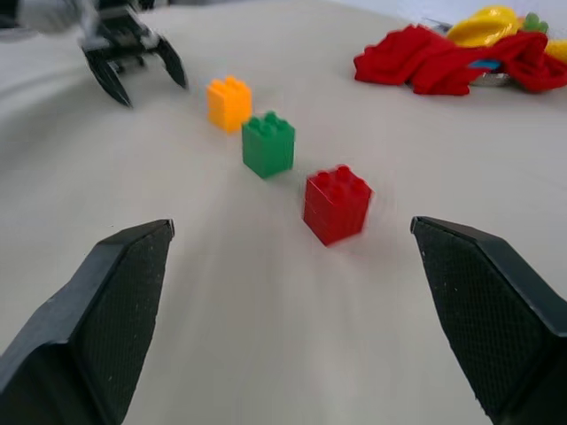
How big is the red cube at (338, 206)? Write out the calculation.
Actual size ~ 4.6 cm
Edge pixels: (324, 170), (351, 236)
Size in the image = sqrt((351 - 324)**2 + (236 - 170)**2) = 71 px
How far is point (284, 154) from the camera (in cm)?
27.9
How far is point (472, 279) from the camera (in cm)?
7.2
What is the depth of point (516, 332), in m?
0.061
